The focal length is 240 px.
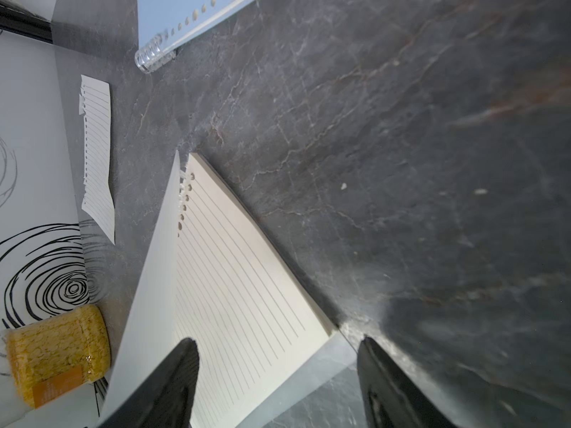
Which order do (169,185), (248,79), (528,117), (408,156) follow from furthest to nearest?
(169,185)
(248,79)
(408,156)
(528,117)

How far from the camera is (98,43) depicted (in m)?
0.295

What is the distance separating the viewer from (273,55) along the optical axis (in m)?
0.124

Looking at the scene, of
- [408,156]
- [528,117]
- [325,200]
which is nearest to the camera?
[528,117]

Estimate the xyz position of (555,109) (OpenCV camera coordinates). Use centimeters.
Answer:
(7.2, -2.6, 6.7)

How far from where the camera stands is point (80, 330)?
0.419m

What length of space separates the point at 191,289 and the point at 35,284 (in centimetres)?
56.5

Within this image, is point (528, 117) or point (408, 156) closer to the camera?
point (528, 117)

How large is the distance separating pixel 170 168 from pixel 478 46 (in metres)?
0.209

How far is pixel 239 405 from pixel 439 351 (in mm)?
150

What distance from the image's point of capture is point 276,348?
5.70 inches

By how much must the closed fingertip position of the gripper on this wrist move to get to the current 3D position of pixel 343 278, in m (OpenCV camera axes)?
(0.029, -0.022, 0.018)

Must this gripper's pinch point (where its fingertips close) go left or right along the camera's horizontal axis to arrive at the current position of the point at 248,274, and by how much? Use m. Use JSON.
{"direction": "left", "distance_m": 0.022}

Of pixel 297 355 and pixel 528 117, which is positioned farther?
pixel 297 355

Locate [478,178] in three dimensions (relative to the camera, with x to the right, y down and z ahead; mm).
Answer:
(61, -11, 78)

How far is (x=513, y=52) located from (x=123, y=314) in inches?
18.50

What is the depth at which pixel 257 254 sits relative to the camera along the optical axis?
0.478 ft

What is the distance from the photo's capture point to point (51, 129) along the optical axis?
52.3cm

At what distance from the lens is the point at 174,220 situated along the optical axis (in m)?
0.212

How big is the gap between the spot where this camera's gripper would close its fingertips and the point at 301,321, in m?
0.035

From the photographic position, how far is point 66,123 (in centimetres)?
47.8

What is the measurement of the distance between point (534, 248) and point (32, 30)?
0.827m

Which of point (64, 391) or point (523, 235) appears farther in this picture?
point (64, 391)

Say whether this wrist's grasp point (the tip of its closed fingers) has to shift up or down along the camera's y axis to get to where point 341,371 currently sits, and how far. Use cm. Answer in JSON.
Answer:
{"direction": "down", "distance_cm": 2.2}

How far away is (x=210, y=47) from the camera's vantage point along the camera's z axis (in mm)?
156

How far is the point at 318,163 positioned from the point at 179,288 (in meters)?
0.180

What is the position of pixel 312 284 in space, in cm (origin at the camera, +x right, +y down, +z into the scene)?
(1.4, 3.4, 12.5)
